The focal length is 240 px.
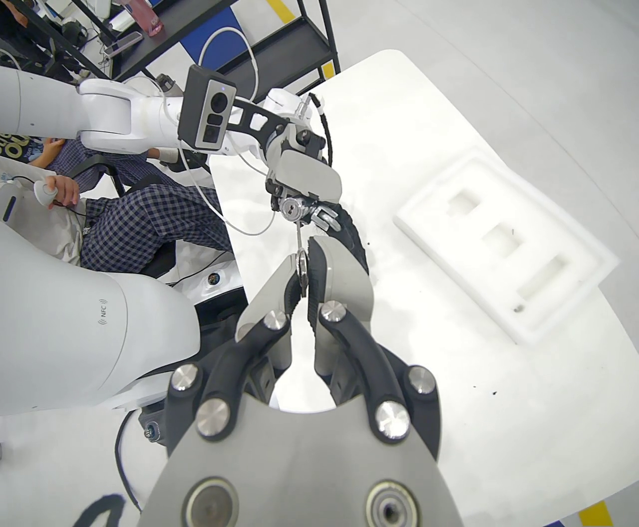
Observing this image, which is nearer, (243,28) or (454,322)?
(454,322)

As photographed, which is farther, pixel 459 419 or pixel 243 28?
pixel 243 28

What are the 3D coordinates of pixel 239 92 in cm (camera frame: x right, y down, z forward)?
(-32.0, -73.1, 104.8)

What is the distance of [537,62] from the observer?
1091mm

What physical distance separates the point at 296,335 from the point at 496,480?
0.41m

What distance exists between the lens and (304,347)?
0.48 metres

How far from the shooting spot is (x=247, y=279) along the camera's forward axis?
21.93 inches

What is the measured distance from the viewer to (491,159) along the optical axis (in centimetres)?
42.5

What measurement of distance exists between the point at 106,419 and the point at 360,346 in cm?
195.9

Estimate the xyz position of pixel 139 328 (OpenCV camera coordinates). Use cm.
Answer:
(-28.4, 12.3, 38.6)

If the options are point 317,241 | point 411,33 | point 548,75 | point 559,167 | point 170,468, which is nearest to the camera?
point 170,468

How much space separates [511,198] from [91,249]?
43.18 inches

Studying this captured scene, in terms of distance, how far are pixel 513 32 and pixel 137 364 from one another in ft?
7.17

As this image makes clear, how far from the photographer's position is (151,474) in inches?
44.91

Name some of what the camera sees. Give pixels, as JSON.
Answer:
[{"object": "key", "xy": [299, 248]}]

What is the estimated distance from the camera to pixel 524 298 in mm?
363

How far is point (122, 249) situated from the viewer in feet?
2.41

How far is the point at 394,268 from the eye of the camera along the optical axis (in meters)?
0.47
